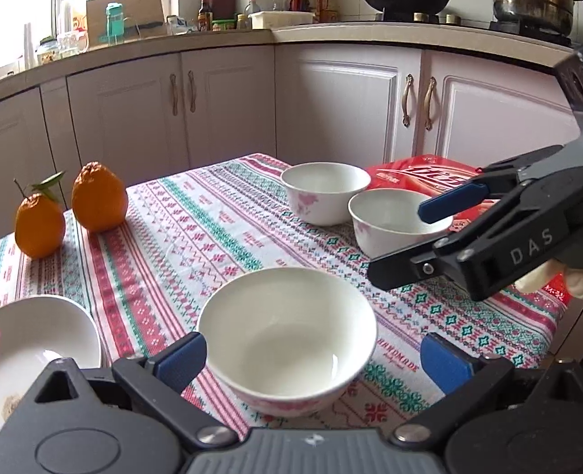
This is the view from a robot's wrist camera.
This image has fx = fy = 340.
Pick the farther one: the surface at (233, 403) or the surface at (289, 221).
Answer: surface at (289, 221)
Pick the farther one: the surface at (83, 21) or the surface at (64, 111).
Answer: surface at (83, 21)
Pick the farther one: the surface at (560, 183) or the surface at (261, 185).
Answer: surface at (261, 185)
